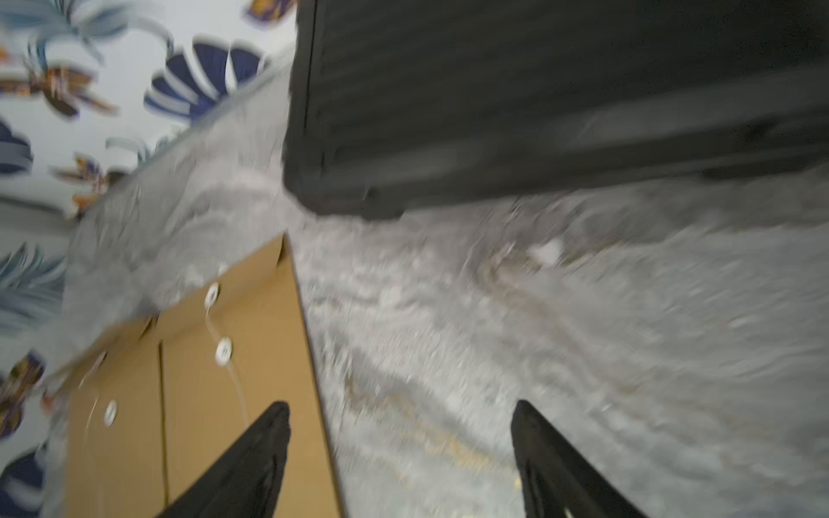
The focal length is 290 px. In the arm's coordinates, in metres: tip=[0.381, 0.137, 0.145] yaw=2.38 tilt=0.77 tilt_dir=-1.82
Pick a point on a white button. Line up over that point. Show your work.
White button: at (226, 346)
Where the gripper would land: (484, 359)
Error right in the image ≈ -0.296 m
Error up in the image ≈ -0.004 m
Image right, in the arm's axes = (cos(yaw), sin(yaw)) = (cos(2.38), sin(2.38)) = (-0.724, 0.690)
Image up, in the arm's axes = (-sin(yaw), cos(yaw)) = (-0.690, -0.724)
Move = error right × image right + error up × image up = -0.296 × (-0.724, 0.690) + (-0.004) × (-0.690, -0.724) = (0.217, -0.201) m
Target = tip + move = (0.381, 0.137) + (0.217, -0.201) = (0.598, -0.064) m
Distance to move = √(0.217² + (-0.201)²) = 0.296 m
Lined up before moving (within 0.02 m)? 0.296 ≥ 0.02, so no
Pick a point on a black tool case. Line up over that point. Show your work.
Black tool case: at (453, 101)
Where the gripper would land: (484, 359)
Error right in the image ≈ 0.002 m
Error up in the image ≈ 0.156 m
Image right, in the arm's axes = (cos(yaw), sin(yaw)) = (cos(2.38), sin(2.38)) = (-0.724, 0.690)
Image up, in the arm's axes = (-sin(yaw), cos(yaw)) = (-0.690, -0.724)
Move = error right × image right + error up × image up = 0.002 × (-0.724, 0.690) + 0.156 × (-0.690, -0.724) = (-0.109, -0.112) m
Target = tip + move = (0.381, 0.137) + (-0.109, -0.112) = (0.272, 0.025) m
Distance to move = √((-0.109)² + (-0.112)²) = 0.156 m
Lined up before moving (within 0.02 m)? 0.156 ≥ 0.02, so no
